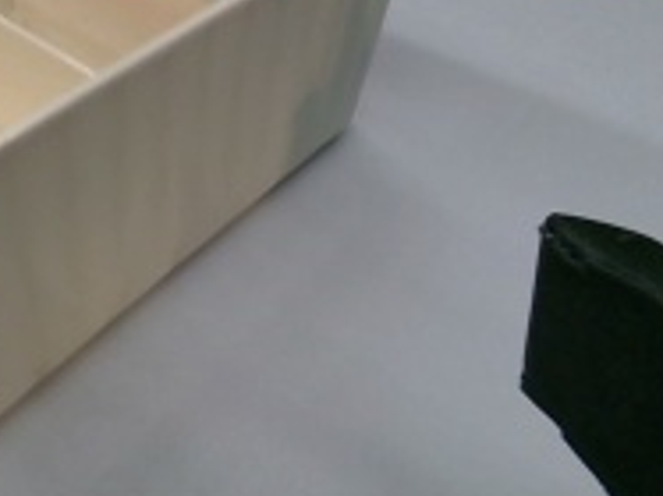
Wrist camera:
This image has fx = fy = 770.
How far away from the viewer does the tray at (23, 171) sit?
About 13 cm
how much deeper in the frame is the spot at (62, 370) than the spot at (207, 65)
About 3 cm
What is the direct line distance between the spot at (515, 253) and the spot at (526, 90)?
About 9 cm
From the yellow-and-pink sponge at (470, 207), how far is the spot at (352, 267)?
Can't see any yellow-and-pink sponge
